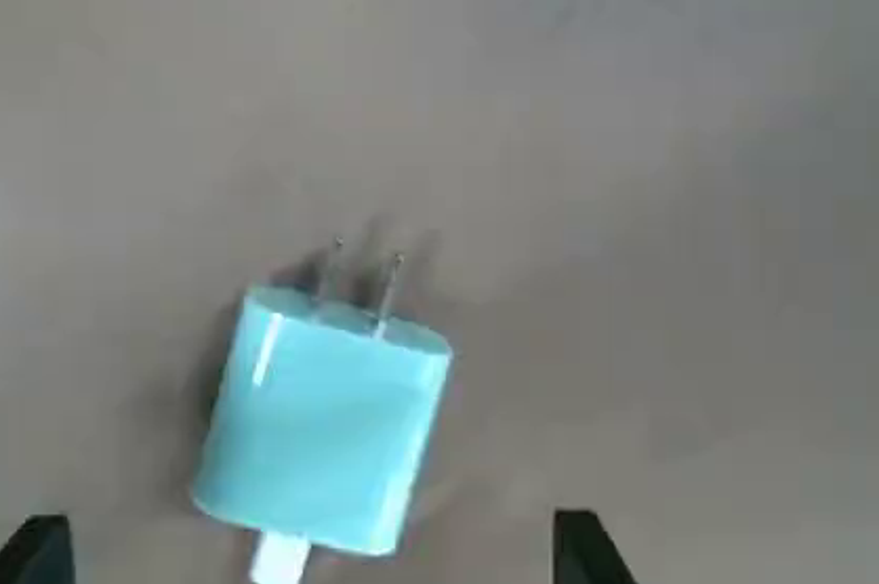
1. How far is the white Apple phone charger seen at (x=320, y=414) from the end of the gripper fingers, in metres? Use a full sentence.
The white Apple phone charger seen at (x=320, y=414) lies roughly 0.020 m from the fingertips.
